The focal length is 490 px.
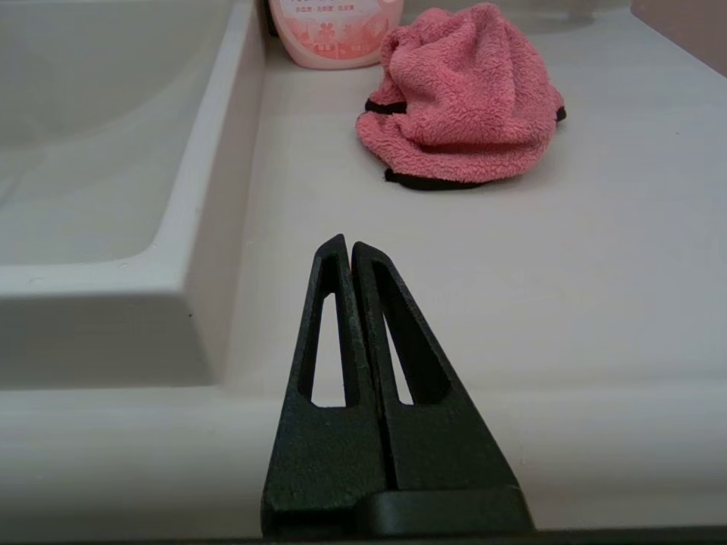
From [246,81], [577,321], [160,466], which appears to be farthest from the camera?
[246,81]

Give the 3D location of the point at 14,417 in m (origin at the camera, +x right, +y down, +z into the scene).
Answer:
(-0.140, 0.058, 0.183)

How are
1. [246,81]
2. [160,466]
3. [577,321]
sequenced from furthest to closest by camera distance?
[246,81] → [577,321] → [160,466]

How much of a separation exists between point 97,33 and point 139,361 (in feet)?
0.99

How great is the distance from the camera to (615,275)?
0.853 ft

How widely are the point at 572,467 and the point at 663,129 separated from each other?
0.27 metres

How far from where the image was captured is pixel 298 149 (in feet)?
1.08

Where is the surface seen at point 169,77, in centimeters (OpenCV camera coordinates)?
(-15.2, -15.3, 36.9)

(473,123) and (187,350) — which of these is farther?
(473,123)

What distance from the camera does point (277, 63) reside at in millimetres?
412

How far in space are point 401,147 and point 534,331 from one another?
0.13 meters

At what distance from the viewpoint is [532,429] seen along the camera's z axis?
0.650ft

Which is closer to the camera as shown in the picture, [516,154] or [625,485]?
[625,485]

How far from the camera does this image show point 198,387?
0.656 ft

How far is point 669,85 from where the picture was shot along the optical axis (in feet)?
1.32

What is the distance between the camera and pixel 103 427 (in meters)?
0.18

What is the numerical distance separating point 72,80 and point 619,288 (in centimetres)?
41.6

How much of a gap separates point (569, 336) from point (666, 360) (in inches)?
1.57

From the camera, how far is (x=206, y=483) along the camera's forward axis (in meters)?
0.18

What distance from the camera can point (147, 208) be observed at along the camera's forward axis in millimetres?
342

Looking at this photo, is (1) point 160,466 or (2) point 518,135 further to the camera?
(2) point 518,135

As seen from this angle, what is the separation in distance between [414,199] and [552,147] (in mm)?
111

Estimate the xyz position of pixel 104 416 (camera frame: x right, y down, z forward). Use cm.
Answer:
(-10.4, 5.8, 18.7)
